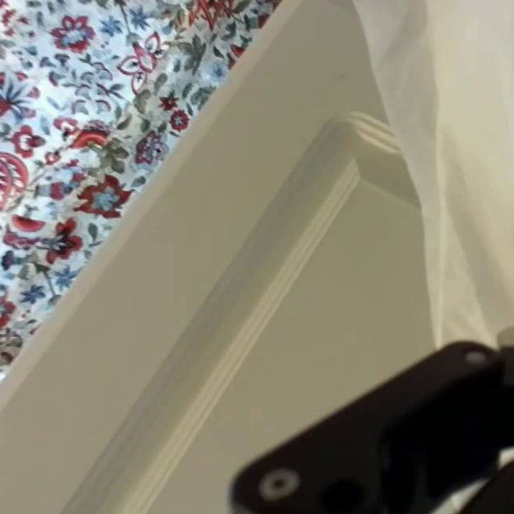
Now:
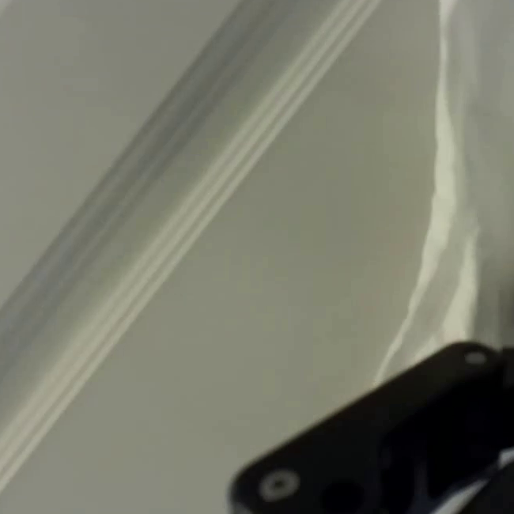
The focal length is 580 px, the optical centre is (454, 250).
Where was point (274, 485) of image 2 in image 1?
on the gripper
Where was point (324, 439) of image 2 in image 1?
on the gripper
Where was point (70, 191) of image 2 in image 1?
[114, 428]
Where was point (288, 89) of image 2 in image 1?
[251, 338]
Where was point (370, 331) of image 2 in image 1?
hidden
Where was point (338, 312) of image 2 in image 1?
hidden
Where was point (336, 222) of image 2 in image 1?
[289, 421]
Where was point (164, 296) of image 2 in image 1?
[175, 493]
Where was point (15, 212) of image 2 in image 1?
[78, 448]
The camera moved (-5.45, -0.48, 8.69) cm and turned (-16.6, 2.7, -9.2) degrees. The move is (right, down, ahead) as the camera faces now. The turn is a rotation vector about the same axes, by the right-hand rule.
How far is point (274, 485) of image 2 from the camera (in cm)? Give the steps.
In image 1: it moves with the camera, so can't triangulate
Estimated depth ≈ 8.5 cm
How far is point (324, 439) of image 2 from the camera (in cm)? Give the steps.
In image 1: it moves with the camera, so can't triangulate
Estimated depth ≈ 9.5 cm
